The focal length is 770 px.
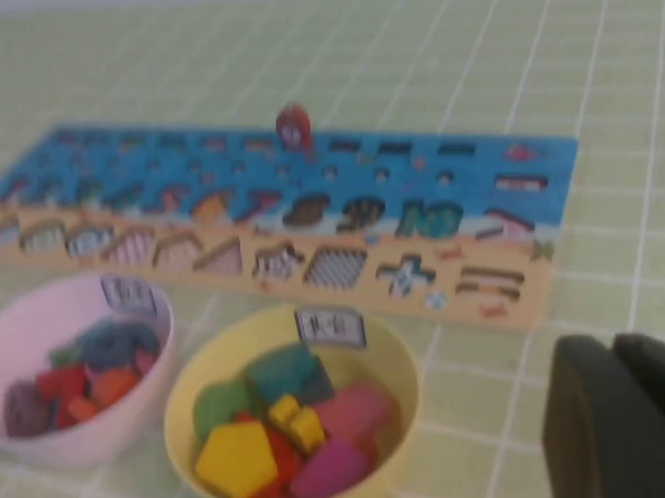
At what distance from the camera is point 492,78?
647mm

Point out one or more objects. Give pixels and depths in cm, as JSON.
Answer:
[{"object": "yellow bowl", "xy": [187, 400], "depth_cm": 39.3}]

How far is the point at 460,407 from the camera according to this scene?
408 mm

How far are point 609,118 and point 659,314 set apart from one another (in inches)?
7.64

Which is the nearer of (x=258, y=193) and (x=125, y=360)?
(x=125, y=360)

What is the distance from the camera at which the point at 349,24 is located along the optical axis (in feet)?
2.559

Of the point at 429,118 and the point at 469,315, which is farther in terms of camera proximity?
the point at 429,118

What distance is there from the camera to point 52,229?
0.597 metres

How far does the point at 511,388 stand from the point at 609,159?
0.681 feet

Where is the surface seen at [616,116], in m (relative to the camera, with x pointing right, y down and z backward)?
(0.207, -0.098, -0.573)

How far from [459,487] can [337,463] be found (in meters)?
0.061

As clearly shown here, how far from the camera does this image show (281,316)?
41.5cm

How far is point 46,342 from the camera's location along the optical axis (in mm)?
462

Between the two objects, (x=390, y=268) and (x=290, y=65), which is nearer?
(x=390, y=268)

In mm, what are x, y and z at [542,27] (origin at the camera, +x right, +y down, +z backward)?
(186, -198, -694)

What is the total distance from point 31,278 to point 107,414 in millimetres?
210

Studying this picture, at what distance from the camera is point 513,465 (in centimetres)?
37.8

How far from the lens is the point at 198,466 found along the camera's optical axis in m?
0.365
